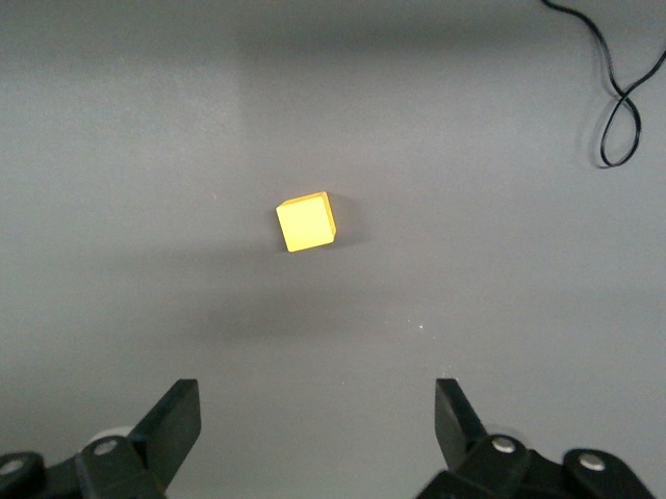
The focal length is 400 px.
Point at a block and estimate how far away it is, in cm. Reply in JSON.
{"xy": [306, 217], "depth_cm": 41.7}
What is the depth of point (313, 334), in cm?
50.9
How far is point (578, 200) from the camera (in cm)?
45.1
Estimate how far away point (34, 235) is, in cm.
49.5
